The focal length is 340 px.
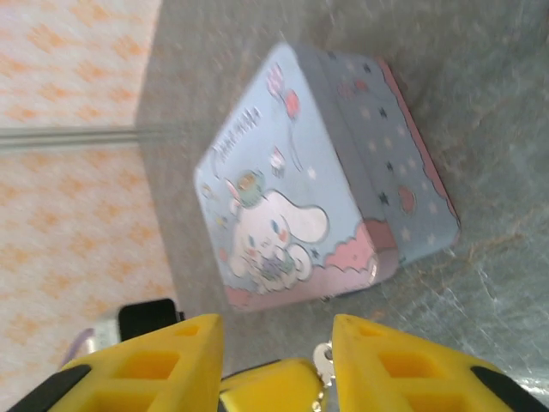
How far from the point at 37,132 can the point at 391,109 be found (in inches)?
32.55

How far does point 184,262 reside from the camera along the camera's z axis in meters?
0.64

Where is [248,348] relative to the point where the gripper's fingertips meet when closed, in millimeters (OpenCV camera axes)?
(-40, 161, 356)

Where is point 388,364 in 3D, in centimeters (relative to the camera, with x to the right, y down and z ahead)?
(2.3, 3.4, 7.1)

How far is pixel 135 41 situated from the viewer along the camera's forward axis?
603 mm

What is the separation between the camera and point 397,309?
0.23 m

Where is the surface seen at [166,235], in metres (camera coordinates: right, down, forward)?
(-0.237, 0.069, 0.715)

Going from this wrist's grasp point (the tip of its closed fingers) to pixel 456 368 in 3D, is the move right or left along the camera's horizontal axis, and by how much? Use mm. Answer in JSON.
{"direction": "right", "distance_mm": 33}

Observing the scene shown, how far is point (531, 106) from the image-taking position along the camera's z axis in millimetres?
149

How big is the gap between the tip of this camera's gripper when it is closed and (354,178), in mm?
82

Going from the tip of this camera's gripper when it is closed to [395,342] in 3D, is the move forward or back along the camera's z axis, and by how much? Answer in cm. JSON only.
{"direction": "back", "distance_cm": 2.1}

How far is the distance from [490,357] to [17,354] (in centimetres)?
77.3

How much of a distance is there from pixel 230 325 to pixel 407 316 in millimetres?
326

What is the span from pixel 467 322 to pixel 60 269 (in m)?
0.77

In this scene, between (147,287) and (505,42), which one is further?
(147,287)

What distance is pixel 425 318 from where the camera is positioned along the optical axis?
0.698 ft

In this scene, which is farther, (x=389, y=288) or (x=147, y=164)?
(x=147, y=164)

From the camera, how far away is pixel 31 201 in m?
0.72

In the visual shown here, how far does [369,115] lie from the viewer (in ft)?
0.58

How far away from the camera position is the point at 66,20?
20.68 inches

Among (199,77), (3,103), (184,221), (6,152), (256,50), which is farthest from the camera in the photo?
(6,152)

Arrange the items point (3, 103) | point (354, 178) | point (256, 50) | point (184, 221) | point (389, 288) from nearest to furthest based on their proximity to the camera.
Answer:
point (354, 178) → point (389, 288) → point (256, 50) → point (184, 221) → point (3, 103)

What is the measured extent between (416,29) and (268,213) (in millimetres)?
135

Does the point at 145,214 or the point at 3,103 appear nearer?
the point at 3,103

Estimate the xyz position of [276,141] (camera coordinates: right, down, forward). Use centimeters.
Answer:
(-0.1, -3.4, 18.6)

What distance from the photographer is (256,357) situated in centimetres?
43.3
